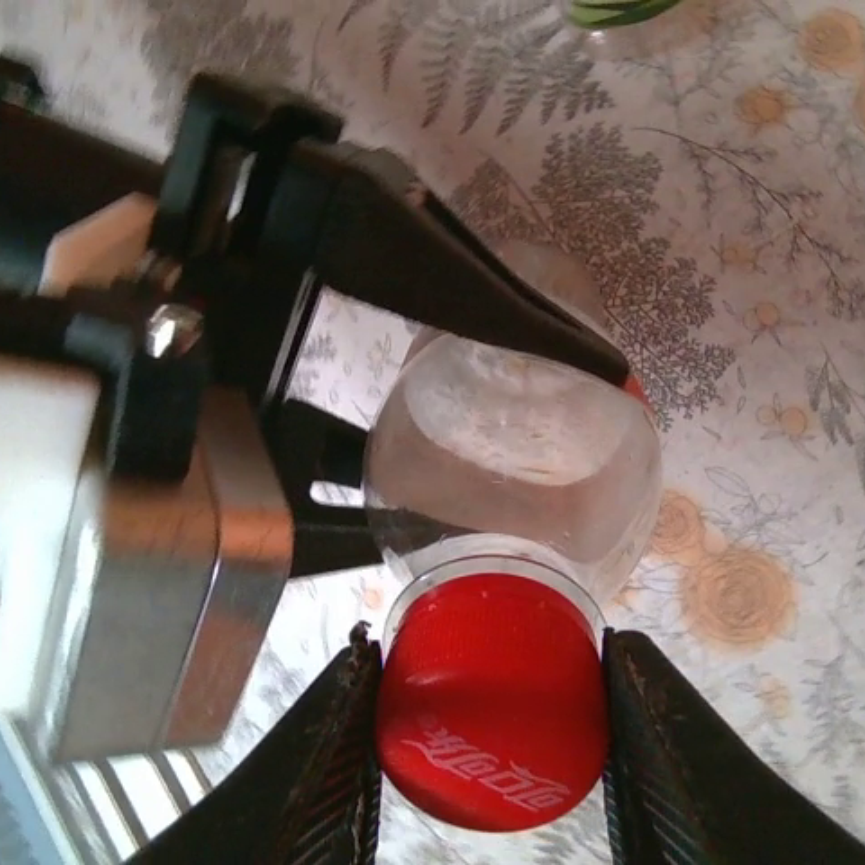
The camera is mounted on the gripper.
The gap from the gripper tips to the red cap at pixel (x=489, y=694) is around 14 millimetres.
